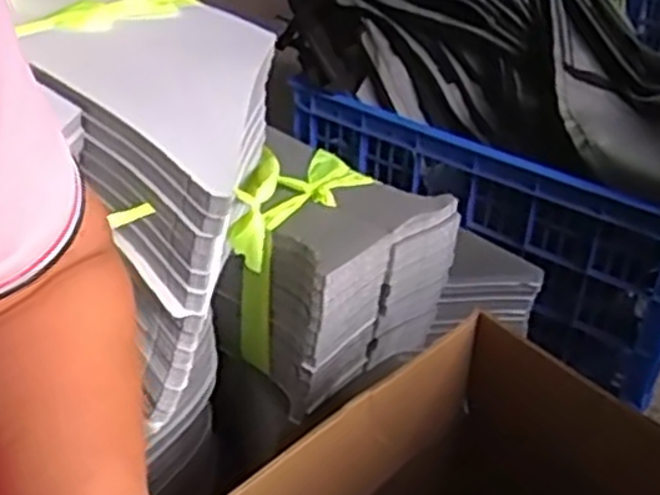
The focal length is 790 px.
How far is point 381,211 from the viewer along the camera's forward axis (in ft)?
3.084

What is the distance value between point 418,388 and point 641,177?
1.929 feet

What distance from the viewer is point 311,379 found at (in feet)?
2.977

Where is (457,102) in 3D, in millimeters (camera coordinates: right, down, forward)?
(241, -273, 1456)

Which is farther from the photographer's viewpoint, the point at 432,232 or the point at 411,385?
the point at 432,232

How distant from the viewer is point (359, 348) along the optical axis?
3.211ft

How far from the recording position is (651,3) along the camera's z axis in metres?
2.211

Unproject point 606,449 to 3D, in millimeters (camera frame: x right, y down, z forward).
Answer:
(292, 213, 807)

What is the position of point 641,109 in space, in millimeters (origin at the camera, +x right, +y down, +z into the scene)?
(550, -244, 1333)

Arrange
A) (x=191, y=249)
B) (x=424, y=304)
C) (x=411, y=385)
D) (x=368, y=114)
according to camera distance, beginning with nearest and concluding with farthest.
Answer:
(x=191, y=249) → (x=411, y=385) → (x=424, y=304) → (x=368, y=114)

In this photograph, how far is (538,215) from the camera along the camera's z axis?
132.1 centimetres

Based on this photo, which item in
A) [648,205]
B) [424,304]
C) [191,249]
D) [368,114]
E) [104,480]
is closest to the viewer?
[104,480]

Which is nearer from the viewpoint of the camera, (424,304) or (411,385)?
(411,385)

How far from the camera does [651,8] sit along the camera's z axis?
87.84 inches

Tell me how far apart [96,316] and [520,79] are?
122.6cm

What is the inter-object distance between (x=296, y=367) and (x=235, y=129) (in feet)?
1.094

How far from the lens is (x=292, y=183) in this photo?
95.3 centimetres

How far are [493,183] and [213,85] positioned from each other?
72.0 cm

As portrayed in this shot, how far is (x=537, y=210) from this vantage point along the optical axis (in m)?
1.306

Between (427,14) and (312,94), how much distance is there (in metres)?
0.265

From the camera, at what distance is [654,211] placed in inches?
45.96

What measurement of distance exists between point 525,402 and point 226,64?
484 mm

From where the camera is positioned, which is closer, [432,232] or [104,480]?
[104,480]
